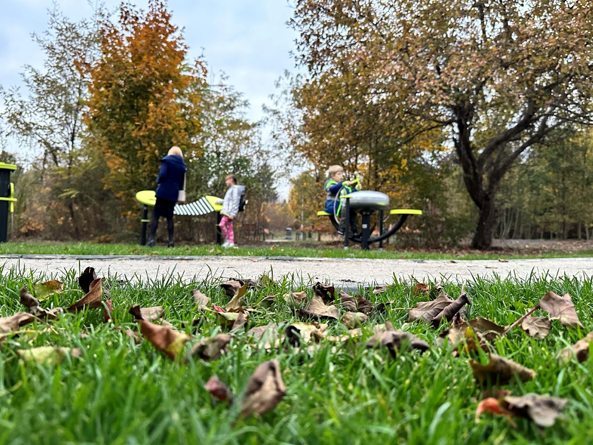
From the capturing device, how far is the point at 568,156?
613 inches

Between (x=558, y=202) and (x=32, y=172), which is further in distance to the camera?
(x=558, y=202)

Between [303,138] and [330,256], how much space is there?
10.8 metres

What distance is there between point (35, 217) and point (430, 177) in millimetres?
14154

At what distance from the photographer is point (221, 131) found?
46.5 feet

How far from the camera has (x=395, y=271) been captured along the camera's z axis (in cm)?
405

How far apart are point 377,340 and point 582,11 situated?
986cm

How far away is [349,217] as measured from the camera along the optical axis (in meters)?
8.95

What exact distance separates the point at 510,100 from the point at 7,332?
9748mm

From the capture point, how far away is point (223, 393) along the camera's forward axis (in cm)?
86

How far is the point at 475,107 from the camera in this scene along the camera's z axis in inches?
432

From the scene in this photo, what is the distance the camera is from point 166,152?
11516mm

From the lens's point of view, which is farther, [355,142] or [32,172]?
[32,172]

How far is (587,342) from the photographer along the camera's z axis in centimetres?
125

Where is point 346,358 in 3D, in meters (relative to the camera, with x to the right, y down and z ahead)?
(0.14, 0.38, 1.17)

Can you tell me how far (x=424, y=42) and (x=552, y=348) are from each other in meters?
9.25

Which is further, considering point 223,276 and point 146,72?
point 146,72

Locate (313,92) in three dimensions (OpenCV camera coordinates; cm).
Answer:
(50, -387, 1237)

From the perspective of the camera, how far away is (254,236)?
14.5 metres

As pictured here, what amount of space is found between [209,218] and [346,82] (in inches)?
234

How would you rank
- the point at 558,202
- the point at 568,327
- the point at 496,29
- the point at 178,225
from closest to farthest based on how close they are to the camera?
the point at 568,327 < the point at 496,29 < the point at 178,225 < the point at 558,202

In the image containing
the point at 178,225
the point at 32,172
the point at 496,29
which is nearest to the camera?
the point at 496,29

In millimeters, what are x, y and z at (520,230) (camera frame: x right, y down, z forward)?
(14979, 507, 27766)
